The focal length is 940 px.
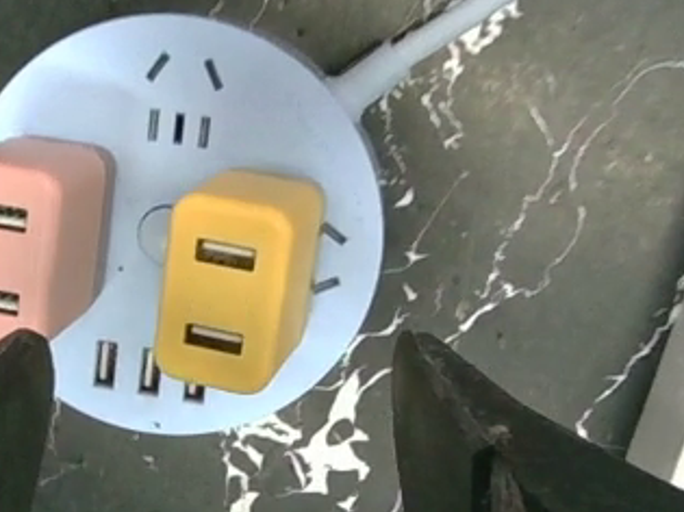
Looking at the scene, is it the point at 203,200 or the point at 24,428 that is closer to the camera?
the point at 24,428

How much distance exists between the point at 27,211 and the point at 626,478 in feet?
0.447

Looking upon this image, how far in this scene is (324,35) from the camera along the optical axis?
0.822 ft

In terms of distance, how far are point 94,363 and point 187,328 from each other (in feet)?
0.196

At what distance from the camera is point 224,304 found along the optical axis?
0.189m

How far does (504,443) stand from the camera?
9.7 cm

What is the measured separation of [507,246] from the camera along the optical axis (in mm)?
263

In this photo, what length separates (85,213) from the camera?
20.3 cm

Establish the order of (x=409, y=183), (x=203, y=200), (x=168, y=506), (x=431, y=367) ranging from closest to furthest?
(x=431, y=367) → (x=203, y=200) → (x=409, y=183) → (x=168, y=506)

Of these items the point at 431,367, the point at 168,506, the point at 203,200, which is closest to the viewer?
the point at 431,367

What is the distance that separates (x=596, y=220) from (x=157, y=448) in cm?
14.2

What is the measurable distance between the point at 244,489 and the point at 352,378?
0.048 meters

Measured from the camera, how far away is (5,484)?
0.120 meters

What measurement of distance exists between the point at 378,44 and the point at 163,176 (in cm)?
6.8

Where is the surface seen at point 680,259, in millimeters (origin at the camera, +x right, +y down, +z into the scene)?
(91, 1, 264)

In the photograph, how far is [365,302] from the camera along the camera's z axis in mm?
237

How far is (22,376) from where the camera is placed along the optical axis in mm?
129

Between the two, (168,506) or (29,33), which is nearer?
(29,33)

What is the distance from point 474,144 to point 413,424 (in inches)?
5.60

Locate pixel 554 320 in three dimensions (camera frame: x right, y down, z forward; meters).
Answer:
(0.059, 0.018, 0.268)

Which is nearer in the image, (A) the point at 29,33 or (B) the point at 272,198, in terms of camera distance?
(B) the point at 272,198

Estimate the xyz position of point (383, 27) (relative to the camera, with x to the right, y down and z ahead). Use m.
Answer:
(0.010, -0.061, 0.250)

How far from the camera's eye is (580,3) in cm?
24.8
